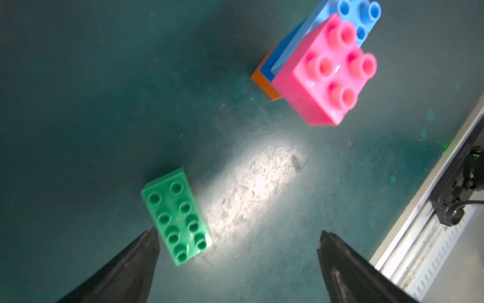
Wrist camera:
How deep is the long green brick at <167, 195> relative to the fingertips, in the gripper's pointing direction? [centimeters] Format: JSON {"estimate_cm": 3}
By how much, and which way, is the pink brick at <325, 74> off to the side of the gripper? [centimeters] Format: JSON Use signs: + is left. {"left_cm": -4}
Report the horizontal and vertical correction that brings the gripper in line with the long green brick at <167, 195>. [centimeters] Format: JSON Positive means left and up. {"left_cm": 5, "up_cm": 0}
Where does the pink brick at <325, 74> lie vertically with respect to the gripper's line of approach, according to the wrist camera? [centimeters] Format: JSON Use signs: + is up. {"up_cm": 8}
